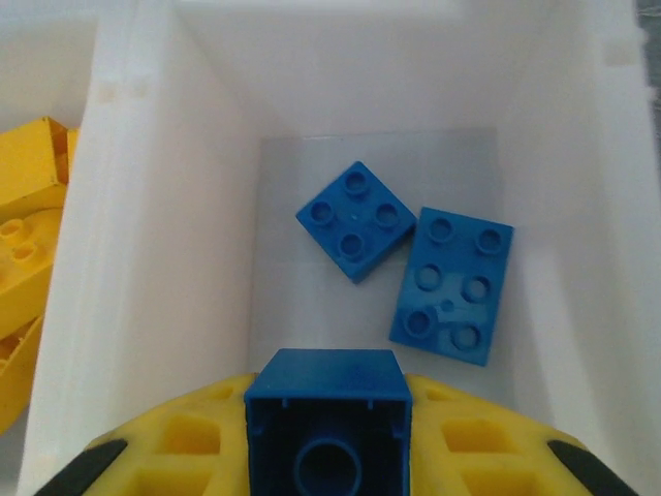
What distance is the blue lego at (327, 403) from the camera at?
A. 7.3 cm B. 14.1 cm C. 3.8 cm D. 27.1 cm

A

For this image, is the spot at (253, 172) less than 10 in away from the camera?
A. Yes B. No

A

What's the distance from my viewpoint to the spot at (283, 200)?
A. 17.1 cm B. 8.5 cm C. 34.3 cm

A

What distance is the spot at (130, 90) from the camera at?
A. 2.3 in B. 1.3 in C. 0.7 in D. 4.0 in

D

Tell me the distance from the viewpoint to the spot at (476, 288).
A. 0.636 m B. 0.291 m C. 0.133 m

C

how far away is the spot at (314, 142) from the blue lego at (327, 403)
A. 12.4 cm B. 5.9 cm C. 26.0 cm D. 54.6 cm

A

